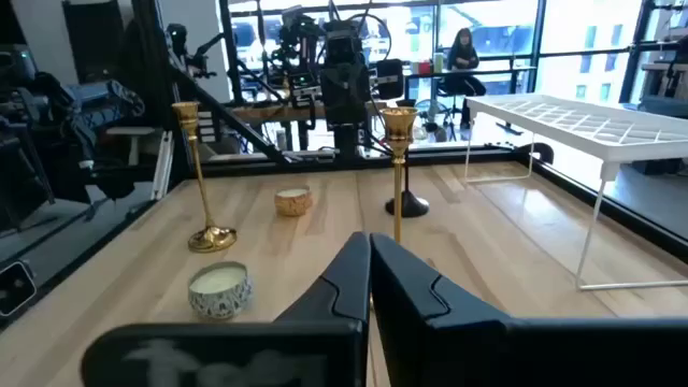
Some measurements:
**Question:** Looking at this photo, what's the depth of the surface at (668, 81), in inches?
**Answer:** About 115.3 in from the camera.

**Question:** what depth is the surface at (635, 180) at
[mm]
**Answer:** Estimated at 2706 mm.

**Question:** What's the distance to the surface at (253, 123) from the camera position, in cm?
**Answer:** Somewhere near 176.5 cm.

